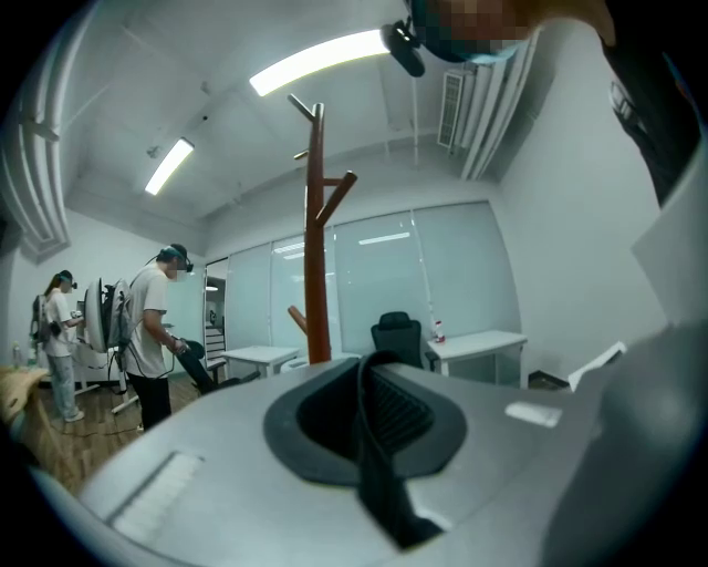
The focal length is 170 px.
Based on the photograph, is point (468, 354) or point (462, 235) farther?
point (462, 235)

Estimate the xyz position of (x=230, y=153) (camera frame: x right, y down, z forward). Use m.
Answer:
(-1.849, -1.843, 1.767)

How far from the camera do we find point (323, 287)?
0.792ft

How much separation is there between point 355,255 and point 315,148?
1906 millimetres

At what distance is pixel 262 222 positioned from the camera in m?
2.729

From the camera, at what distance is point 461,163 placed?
2.054 m

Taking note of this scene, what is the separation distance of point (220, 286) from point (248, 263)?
119.7 centimetres

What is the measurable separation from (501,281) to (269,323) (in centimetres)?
323.4

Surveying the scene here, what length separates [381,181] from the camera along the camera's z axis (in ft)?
7.572

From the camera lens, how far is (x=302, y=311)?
2.199 metres

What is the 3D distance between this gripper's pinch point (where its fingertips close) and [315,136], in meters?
0.421

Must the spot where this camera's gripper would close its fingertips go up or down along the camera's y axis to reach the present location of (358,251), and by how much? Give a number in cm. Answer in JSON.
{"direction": "up", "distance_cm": 40.4}

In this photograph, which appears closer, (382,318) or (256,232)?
(382,318)

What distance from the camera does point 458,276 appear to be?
1.859 m

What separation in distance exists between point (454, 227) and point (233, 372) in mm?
4209

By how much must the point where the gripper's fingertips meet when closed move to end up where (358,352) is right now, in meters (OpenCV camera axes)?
(0.026, 0.858, 1.834)

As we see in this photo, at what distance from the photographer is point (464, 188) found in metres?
1.994

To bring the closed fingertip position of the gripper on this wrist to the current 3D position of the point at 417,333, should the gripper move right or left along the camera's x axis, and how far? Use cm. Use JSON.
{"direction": "right", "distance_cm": 64.0}

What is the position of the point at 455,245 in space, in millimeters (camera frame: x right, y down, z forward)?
(1259, -421, 1928)

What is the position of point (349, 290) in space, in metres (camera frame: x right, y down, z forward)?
(-0.092, 0.158, 2.121)

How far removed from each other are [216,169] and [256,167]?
70.1cm

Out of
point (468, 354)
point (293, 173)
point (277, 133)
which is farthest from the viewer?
point (293, 173)

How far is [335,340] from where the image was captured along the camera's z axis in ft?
6.648

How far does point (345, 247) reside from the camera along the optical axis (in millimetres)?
2246

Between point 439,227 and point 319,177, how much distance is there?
7.035ft

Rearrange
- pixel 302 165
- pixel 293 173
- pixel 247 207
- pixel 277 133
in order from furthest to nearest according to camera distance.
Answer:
pixel 247 207 > pixel 293 173 > pixel 302 165 > pixel 277 133

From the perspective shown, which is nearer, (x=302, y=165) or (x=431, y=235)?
(x=431, y=235)
